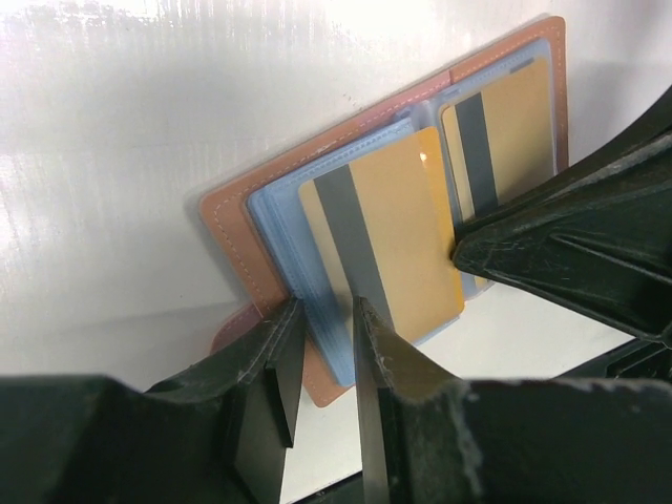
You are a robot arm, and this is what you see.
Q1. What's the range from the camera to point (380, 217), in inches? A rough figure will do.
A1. 6 inches

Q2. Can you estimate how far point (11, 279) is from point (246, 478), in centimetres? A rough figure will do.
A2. 9 centimetres

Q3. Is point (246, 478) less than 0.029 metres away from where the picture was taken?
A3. nope

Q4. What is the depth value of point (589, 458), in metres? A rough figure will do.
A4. 0.03 metres

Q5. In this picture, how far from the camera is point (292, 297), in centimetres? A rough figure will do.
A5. 15 centimetres

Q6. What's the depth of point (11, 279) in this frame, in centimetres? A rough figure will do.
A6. 11 centimetres

